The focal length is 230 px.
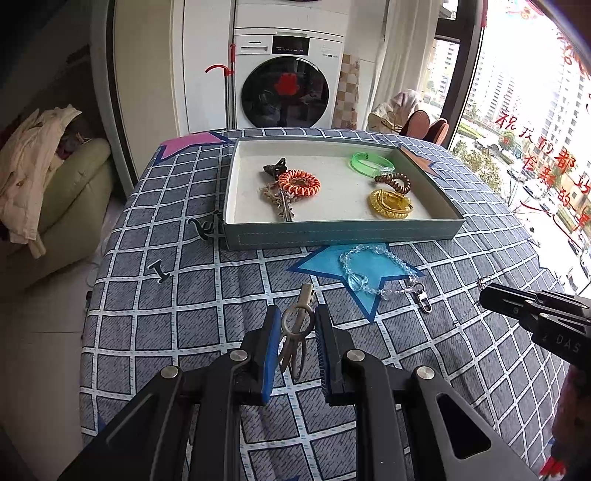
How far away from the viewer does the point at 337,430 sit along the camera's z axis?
0.397ft

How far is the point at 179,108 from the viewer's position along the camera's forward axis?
792mm

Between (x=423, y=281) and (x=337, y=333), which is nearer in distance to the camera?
(x=337, y=333)

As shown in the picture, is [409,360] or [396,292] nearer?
[409,360]

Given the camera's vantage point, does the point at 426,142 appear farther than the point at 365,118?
No

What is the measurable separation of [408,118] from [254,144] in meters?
0.90

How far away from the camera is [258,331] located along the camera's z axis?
0.10 m

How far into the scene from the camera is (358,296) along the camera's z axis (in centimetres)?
19.5

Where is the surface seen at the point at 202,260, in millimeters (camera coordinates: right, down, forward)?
(-92, 7, 205)

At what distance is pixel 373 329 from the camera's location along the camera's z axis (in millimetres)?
174

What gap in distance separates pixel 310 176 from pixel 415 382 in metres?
0.27

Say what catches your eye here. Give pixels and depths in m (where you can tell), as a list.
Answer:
- orange coil tie (299,182)
- yellow coil tie (389,203)
- metal hair clip (295,333): 0.123 m
- checked bedspread (166,296): 0.179 m
- clear bead bracelet (373,266)
- teal tray (343,235): 0.221 m

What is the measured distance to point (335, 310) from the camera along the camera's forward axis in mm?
185

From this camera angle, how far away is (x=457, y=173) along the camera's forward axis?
0.43m

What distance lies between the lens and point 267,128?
17.31 inches

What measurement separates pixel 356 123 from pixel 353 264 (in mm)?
1450

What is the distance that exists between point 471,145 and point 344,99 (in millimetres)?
3936

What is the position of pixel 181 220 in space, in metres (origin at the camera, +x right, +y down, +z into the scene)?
(-0.137, -0.038, 0.242)
